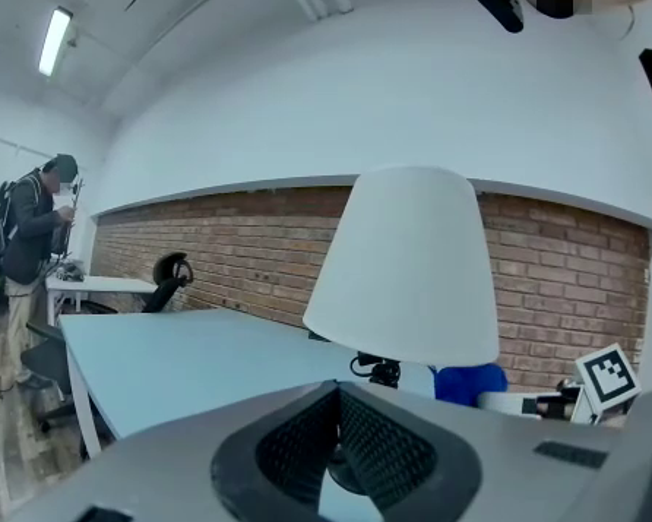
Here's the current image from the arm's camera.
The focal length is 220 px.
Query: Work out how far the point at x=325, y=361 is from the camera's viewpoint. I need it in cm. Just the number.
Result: 64.3
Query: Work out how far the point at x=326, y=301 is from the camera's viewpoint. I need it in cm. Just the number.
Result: 19.3
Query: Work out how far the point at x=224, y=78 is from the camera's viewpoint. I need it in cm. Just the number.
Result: 139.6
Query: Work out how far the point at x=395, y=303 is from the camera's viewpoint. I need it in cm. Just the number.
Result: 16.0
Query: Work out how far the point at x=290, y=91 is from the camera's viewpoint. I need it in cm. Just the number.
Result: 107.7
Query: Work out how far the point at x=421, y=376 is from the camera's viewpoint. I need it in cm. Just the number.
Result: 59.5
